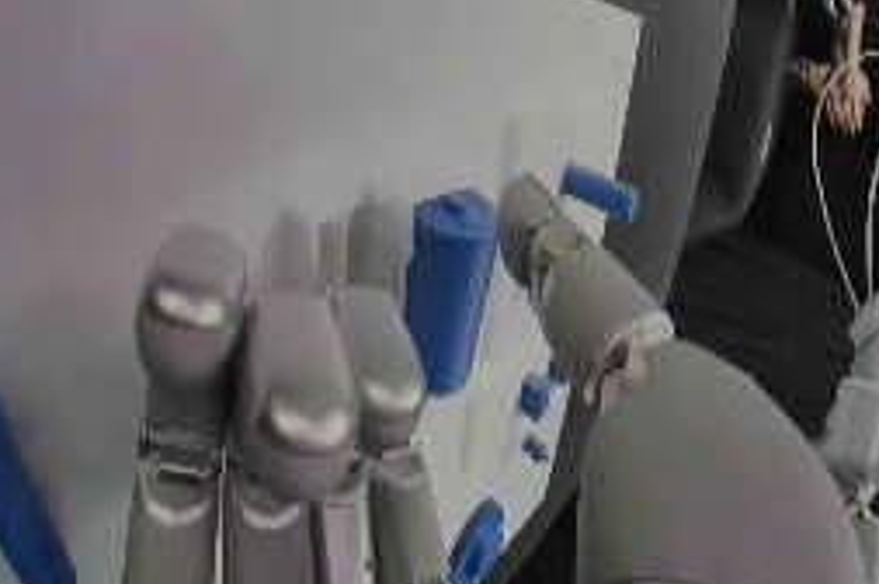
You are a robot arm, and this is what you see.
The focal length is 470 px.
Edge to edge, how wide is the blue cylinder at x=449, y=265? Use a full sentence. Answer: The blue cylinder at x=449, y=265 is roughly 2.6 centimeters across.
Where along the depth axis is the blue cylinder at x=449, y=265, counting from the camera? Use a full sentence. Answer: The depth of the blue cylinder at x=449, y=265 is 15.1 centimeters.
